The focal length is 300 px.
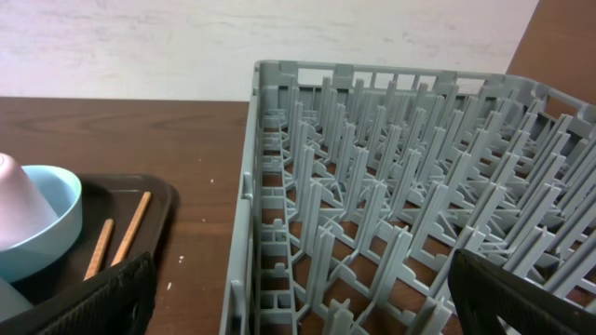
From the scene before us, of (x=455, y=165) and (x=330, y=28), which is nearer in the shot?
(x=455, y=165)

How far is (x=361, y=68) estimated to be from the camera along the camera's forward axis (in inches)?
19.61

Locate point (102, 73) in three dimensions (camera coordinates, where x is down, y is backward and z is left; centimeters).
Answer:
(-16.3, -53.2, 34.2)

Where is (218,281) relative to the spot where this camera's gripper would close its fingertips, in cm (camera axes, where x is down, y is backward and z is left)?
(6.7, -17.0, 6.7)

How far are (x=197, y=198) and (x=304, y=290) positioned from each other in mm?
171

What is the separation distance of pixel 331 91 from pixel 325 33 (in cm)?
17.1

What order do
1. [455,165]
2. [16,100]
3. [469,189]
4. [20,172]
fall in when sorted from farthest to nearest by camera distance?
[16,100]
[469,189]
[455,165]
[20,172]

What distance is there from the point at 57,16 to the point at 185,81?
210 millimetres

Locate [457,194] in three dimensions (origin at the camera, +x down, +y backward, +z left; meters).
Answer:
(0.034, -0.365, -0.197)

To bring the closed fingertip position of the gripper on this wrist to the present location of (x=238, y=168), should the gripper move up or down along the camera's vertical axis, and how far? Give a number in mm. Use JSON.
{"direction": "up", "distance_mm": 31}

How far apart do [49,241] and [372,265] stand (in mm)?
278

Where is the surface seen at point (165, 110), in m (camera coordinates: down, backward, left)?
(-0.099, -0.538, 0.232)

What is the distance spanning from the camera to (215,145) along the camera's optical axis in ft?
1.486

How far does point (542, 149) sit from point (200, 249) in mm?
520

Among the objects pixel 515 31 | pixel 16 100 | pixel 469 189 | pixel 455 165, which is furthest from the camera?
pixel 515 31

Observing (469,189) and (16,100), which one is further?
(16,100)

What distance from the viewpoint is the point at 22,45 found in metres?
0.493

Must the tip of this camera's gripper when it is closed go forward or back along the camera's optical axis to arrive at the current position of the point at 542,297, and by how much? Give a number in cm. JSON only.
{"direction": "back", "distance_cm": 3.2}

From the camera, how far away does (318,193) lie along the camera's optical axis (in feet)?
0.801

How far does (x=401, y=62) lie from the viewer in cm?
58.4

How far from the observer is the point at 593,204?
280mm

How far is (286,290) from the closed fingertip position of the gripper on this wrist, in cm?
16.2

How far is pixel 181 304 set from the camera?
244mm

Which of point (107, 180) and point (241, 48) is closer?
point (107, 180)

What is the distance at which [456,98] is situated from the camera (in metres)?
0.527

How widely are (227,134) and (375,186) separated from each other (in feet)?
0.975

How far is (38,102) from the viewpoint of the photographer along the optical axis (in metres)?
0.523
